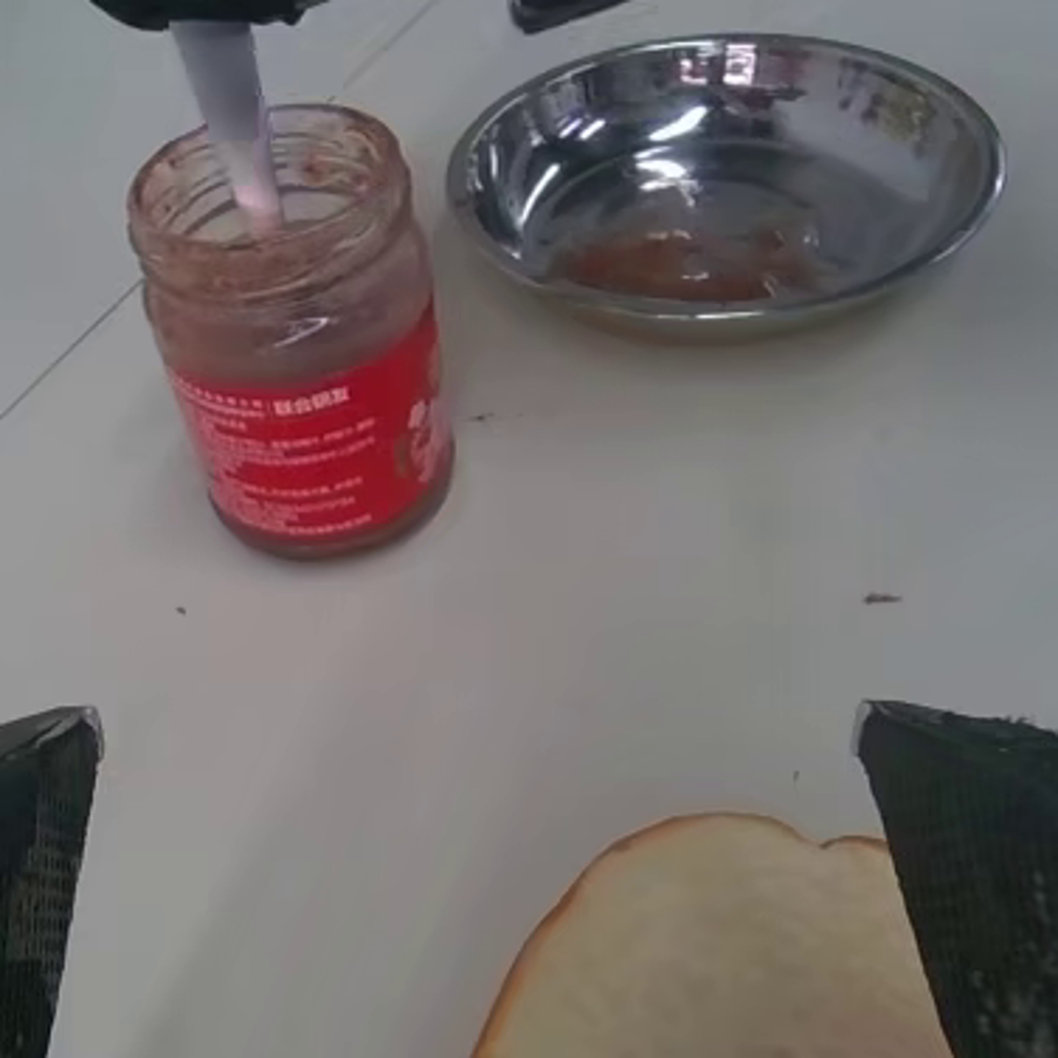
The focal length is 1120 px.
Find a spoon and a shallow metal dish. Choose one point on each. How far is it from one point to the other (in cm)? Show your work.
Spoon: at (226, 113), depth ≈ 19.9 cm
Shallow metal dish: at (727, 173), depth ≈ 31.5 cm
Gap in the image plane ≈ 13.2 cm
Depth gap = 31.5 − 19.9 = 11.6 cm
Distance = √(gap in the image plane² + depth gap²) = √(13.2² + 11.6²) = 17.6 cm
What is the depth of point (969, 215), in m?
0.267
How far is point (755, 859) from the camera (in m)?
0.175
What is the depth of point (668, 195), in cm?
31.6
